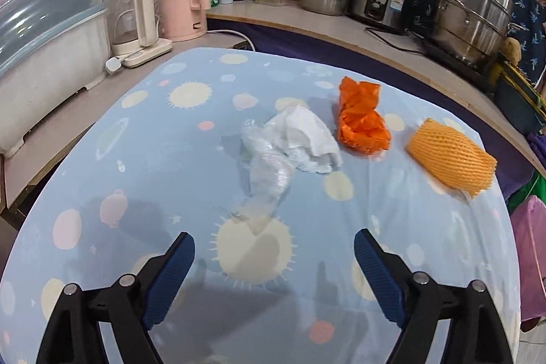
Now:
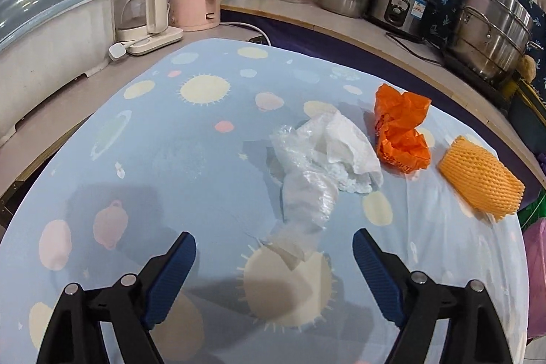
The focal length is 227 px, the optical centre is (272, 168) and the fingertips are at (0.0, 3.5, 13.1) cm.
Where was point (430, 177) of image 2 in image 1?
[397, 158]
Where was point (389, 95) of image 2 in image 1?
[349, 86]
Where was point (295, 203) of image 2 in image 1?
[258, 180]
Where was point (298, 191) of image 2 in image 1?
[259, 171]
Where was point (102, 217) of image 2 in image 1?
[106, 203]
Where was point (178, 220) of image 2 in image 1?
[168, 201]
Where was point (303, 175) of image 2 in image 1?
[262, 158]
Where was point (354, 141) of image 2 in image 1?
[313, 129]
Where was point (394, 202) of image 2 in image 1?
[355, 180]
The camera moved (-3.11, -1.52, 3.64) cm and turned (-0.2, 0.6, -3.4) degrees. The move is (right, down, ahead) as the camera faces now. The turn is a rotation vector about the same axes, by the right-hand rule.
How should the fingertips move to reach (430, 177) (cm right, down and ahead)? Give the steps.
Same point in image 1: (397, 158)
Lens distortion: too large to triangulate
Depth ≈ 21.9 cm
Right of the camera ≈ 18.5 cm
Down from the camera ≈ 1.1 cm
Offset = (right, down, depth) - fingertips = (18.5, 1.1, 21.9) - (0.0, 3.5, 13.1) = (18.5, -2.4, 8.8) cm
Between the fingers? no
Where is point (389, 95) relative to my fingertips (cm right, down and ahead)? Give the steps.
Same point in image 1: (349, 86)
Lens distortion: too large to triangulate
Depth ≈ 20.8 cm
Right of the camera ≈ 12.3 cm
Down from the camera ≈ -7.7 cm
Offset = (right, down, depth) - fingertips = (12.3, -7.7, 20.8) - (0.0, 3.5, 13.1) = (12.3, -11.2, 7.7) cm
Between the fingers? no
